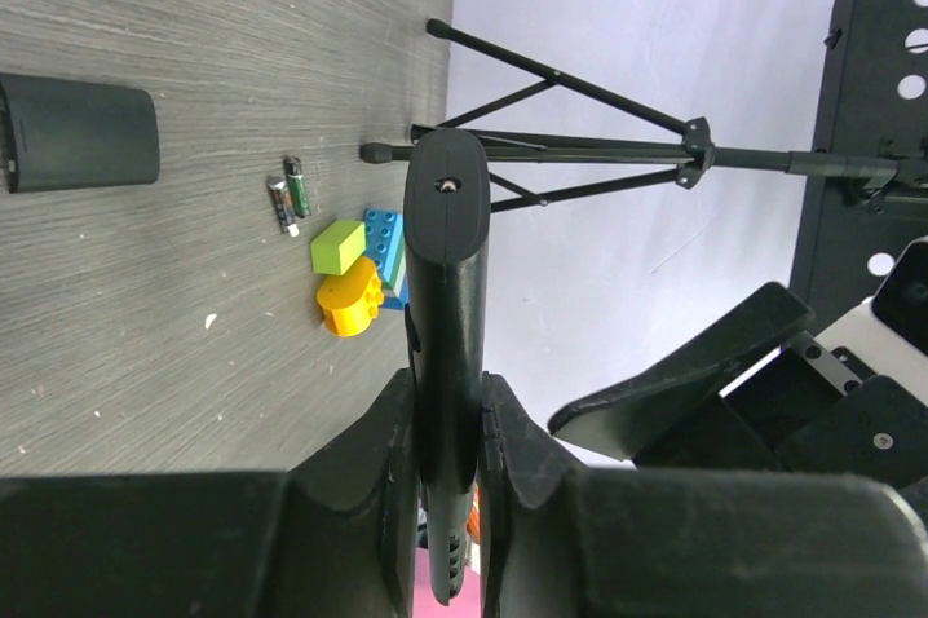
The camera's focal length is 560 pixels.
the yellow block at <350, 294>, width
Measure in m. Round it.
0.05 metres
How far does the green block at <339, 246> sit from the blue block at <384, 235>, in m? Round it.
0.09 metres
